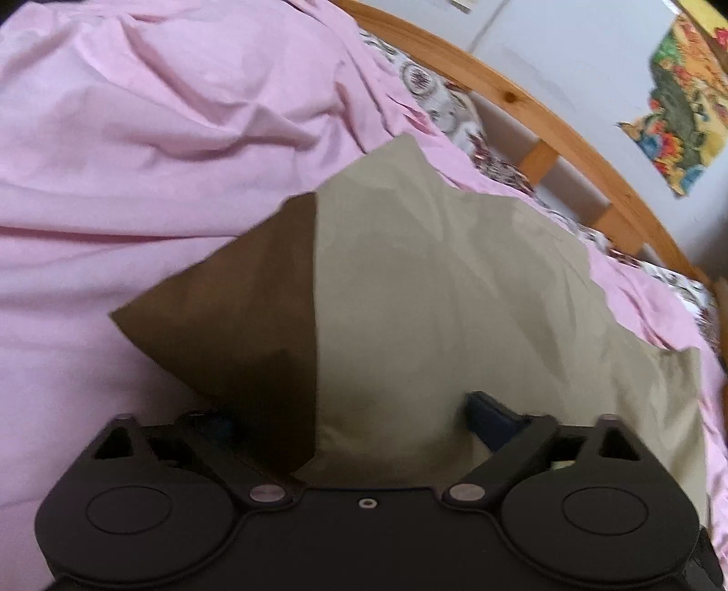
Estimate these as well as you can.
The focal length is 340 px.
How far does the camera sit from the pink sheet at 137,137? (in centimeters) That's 12.3 cm.
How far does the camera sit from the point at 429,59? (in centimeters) That's 44.4 cm.
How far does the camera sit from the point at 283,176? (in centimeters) That's 21.7 cm.
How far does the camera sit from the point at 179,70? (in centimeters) That's 13.5 cm.
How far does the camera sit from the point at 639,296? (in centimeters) That's 42.8 cm.
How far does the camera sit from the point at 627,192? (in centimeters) That's 47.8 cm.
